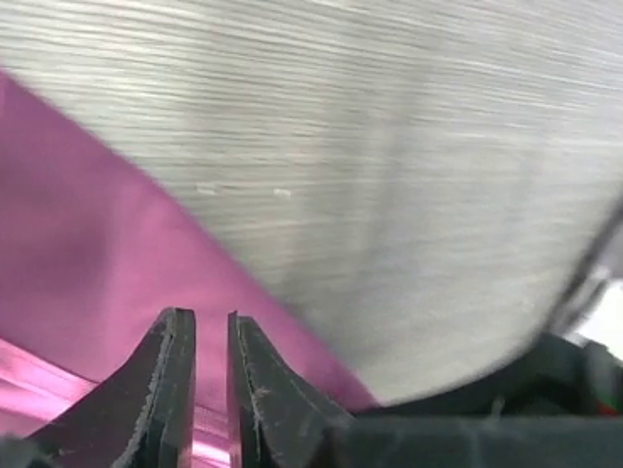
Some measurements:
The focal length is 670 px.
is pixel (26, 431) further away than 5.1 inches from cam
yes

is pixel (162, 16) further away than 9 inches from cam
no

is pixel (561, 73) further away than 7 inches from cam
yes

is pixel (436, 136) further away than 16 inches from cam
no

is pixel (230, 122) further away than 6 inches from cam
yes

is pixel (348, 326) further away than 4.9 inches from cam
yes

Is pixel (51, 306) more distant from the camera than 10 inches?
no

